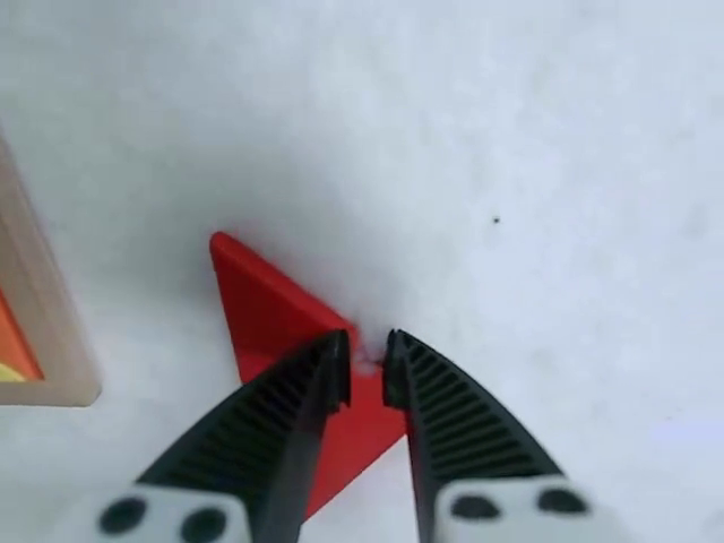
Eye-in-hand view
Camera distance of the surface at (77,172)? Reply in plain English.

The estimated depth of the surface at (77,172) from the camera is 11.6 centimetres.

What distance separates the surface at (346,239) from the surface at (77,172)? Reply in plain English.

The surface at (346,239) and the surface at (77,172) sit about 6.3 centimetres from each other.

The surface at (364,40) — depth? Reply in plain English.

The estimated depth of the surface at (364,40) from the camera is 9.5 centimetres.

Estimate the distance between the camera and the surface at (346,239). Reply in plain English.

The depth of the surface at (346,239) is 12.1 centimetres.

Estimate the distance between the camera and the surface at (522,82). Reply in plain English.

The scene depth at the surface at (522,82) is 9.7 centimetres.

I want to know how far the surface at (233,463) is from the camera. Reply in plain English.

The estimated depth of the surface at (233,463) from the camera is 8.7 centimetres.

From this vantage point, how far off is the surface at (82,335)? Reply in plain English.

Relative to the camera, the surface at (82,335) sits at a depth of 14.6 centimetres.

